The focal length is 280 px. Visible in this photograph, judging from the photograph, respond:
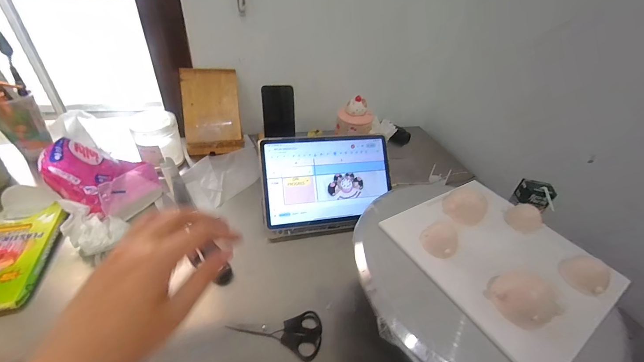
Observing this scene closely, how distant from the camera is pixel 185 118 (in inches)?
25.67

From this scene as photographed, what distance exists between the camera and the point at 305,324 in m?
0.388

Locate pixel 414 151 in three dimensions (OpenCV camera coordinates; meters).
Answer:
(0.266, -0.086, 0.799)

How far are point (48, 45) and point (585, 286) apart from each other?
2457 millimetres

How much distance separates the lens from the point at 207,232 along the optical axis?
0.803 feet

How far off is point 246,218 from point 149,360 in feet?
0.850

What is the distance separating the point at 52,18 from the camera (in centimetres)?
155.4

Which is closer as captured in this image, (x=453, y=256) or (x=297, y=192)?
(x=453, y=256)

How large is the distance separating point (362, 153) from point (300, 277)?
261mm

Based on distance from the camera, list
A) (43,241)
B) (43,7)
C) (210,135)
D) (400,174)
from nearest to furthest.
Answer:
1. (43,241)
2. (210,135)
3. (400,174)
4. (43,7)

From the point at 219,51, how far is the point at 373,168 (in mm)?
448

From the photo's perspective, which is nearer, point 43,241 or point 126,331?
point 126,331

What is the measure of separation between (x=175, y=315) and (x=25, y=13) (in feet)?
7.087

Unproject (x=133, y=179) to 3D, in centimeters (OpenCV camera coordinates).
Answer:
(-34.9, -0.3, 51.4)

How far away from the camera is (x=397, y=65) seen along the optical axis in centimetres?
67.9

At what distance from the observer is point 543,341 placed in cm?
26.6

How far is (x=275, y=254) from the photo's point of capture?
0.489m

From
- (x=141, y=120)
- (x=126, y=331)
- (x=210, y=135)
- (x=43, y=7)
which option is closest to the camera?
(x=126, y=331)

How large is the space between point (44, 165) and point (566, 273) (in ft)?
2.686

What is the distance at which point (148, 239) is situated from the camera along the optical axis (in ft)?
0.705

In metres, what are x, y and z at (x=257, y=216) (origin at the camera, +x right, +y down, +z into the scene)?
(-0.129, 0.071, 0.551)

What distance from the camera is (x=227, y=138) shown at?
2.219ft

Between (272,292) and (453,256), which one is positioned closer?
(453,256)
